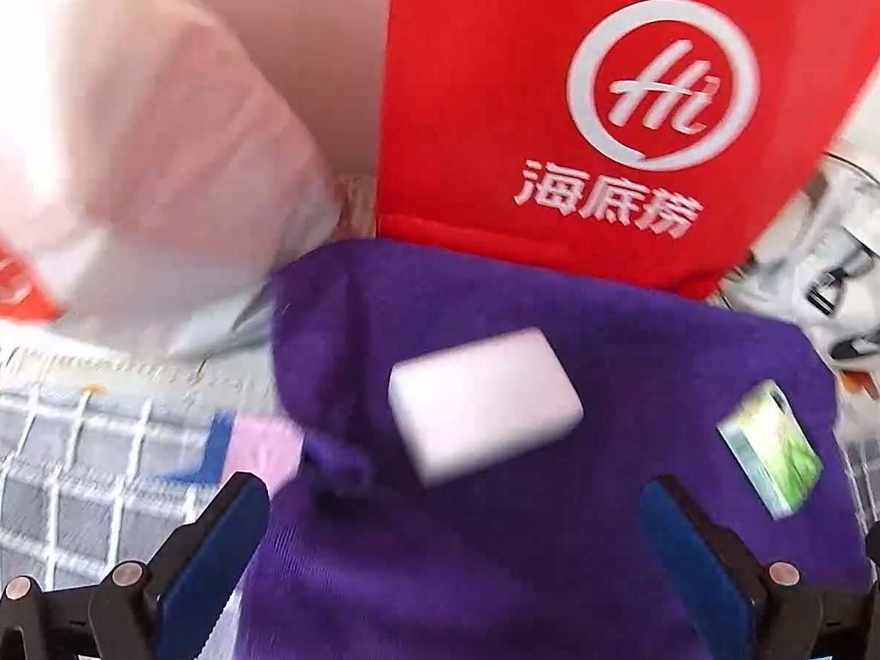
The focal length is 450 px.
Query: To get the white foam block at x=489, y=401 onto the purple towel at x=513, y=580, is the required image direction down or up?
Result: down
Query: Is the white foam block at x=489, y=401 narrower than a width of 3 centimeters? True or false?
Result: false
